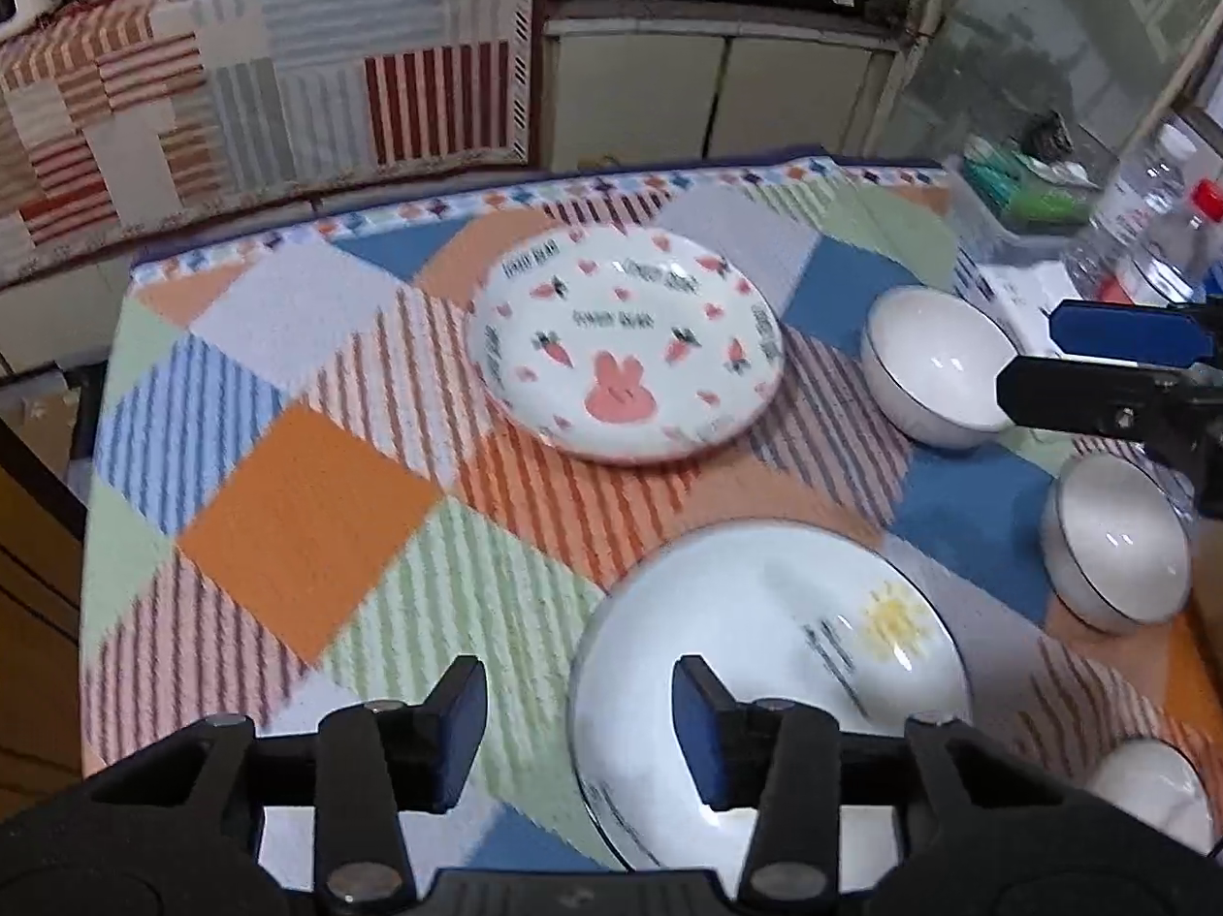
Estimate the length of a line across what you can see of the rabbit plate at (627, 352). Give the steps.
Physical span ≈ 19.6 cm
Opposite edges: (466, 344), (782, 344)
Span in the image = 782 - 466 = 316 px
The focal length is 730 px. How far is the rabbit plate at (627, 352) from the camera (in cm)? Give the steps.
Depth = focal length * physical span / span in the image = 730 * 19.6 / 316 = 45.3 cm
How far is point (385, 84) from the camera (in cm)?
105.6
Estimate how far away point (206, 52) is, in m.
0.894
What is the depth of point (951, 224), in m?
0.565
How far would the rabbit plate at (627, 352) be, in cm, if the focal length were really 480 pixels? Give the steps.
Depth = focal length * physical span / span in the image = 480 * 19.6 / 316 = 29.8 cm
